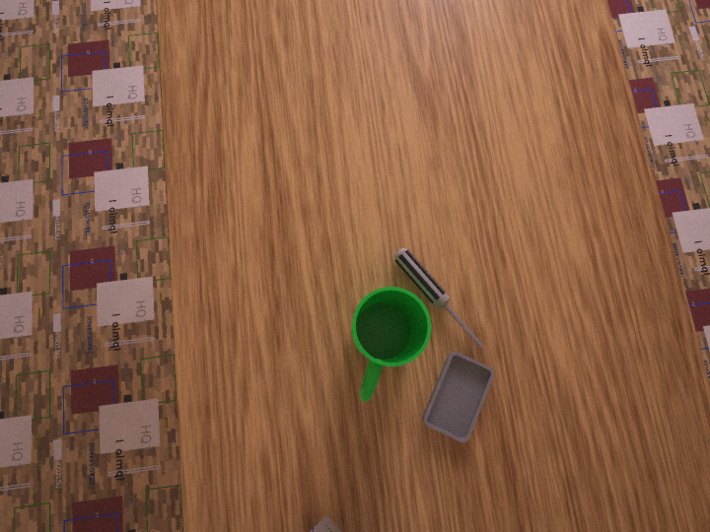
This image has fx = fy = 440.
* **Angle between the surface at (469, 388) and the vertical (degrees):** 90
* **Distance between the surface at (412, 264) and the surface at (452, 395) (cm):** 14
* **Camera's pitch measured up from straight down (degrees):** 11
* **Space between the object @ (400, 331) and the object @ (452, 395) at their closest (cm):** 4
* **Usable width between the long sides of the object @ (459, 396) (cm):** 4
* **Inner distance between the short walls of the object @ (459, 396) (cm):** 7
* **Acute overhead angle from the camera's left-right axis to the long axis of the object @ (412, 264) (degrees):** 50
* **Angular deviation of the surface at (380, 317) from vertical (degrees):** 90
